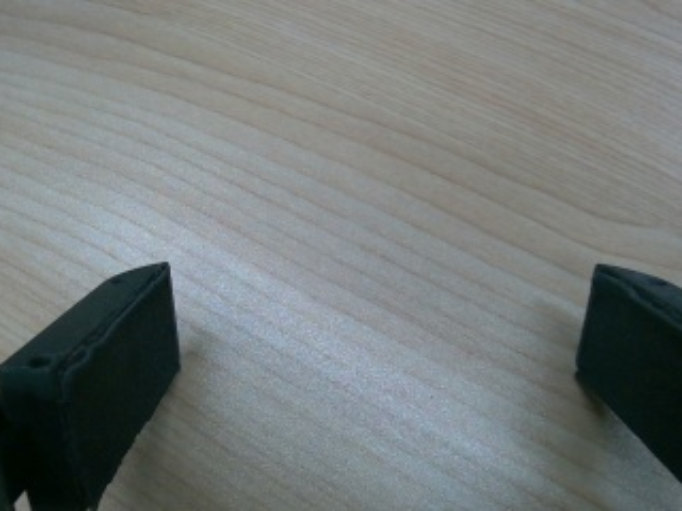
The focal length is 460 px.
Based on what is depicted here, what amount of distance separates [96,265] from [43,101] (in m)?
0.061

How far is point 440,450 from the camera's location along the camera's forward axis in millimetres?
94

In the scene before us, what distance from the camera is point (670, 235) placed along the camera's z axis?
0.116 meters

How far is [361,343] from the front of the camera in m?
0.104

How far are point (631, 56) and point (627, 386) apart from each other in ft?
0.383

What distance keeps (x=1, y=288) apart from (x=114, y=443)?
0.066m

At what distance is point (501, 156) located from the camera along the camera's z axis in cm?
12.7

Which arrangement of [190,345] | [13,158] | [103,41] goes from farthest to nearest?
[103,41] > [13,158] > [190,345]

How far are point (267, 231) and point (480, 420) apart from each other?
0.065 meters

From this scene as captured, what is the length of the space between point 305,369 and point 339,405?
11 millimetres

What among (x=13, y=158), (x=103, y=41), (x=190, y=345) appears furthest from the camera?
(x=103, y=41)

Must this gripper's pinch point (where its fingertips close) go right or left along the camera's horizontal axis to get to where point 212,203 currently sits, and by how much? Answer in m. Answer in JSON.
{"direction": "left", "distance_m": 0.041}

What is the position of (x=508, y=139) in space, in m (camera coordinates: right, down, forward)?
(0.047, -0.032, 0.129)

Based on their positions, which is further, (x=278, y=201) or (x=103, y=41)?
(x=103, y=41)

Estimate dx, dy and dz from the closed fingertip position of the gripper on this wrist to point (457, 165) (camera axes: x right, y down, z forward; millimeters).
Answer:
(24, -31, 13)

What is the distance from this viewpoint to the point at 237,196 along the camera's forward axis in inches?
4.74

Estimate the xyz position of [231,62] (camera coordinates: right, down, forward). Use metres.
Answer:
(-0.034, -0.060, 0.142)

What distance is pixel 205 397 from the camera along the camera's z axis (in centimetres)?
9.8

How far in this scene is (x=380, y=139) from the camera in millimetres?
129

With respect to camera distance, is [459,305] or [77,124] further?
[77,124]

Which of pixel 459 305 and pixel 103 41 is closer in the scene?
pixel 459 305

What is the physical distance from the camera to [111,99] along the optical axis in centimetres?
13.5

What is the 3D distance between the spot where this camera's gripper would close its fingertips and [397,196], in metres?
0.024

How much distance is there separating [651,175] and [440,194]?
0.189ft

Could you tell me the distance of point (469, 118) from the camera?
0.133 m

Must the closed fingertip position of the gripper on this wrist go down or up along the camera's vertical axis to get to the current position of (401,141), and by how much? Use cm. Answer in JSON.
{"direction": "up", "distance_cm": 3.8}

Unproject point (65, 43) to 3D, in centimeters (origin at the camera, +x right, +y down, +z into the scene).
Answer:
(-8.8, -6.8, 14.6)
